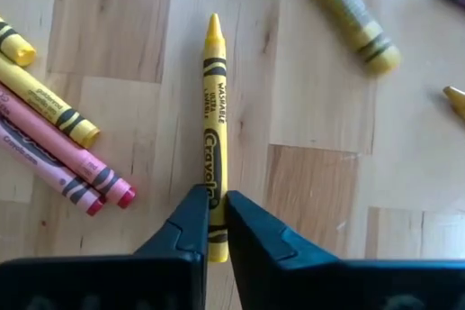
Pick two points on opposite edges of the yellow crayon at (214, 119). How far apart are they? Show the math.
Physical size ≈ 8.5 cm
Endpoints: (214, 13), (216, 261)
Size in the image = sqrt((216 - 214)^2 + (261 - 13)^2) = 248 px
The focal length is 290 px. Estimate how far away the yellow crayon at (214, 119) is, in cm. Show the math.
Distance from the camera = focal length * physical size / size in the image = 290 * 8.5 / 248 = 9.9 cm
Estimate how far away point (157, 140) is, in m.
0.103
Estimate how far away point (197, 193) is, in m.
0.097
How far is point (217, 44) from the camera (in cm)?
9.9
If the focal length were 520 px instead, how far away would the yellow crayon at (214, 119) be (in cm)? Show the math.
Distance from the camera = focal length * physical size / size in the image = 520 * 8.5 / 248 = 17.8 cm
